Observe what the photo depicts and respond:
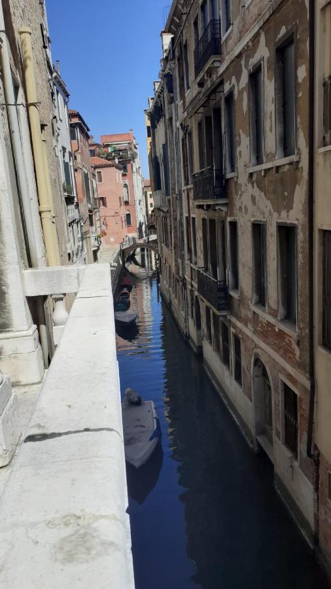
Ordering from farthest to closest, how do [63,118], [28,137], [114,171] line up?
[114,171], [63,118], [28,137]

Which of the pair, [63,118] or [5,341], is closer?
[5,341]

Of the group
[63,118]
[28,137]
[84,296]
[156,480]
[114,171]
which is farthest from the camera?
[114,171]

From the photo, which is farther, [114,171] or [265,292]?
[114,171]

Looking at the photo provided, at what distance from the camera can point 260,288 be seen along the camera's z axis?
1006cm

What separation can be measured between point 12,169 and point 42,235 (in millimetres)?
2763

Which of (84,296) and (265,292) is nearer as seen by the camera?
(84,296)

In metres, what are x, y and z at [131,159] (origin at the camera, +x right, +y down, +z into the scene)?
(-4.33, -17.36, 57.53)

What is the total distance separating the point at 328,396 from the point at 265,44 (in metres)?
6.26

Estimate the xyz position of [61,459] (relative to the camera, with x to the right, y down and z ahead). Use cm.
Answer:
(-37, 58, 158)

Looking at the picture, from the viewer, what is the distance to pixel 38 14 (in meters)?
11.3

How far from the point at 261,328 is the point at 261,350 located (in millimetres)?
504

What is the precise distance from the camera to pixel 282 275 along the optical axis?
8352 millimetres

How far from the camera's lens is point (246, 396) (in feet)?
37.0

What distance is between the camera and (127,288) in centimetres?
3678

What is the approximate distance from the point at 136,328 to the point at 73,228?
662cm

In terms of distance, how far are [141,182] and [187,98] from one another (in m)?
56.6

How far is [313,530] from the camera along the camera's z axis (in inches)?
302

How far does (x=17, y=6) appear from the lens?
22.4 feet

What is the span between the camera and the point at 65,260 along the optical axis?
544 inches

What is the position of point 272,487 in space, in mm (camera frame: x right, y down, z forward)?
(2316, 4185, 9695)

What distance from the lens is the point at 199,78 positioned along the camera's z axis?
43.9ft

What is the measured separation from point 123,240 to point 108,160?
10067 mm
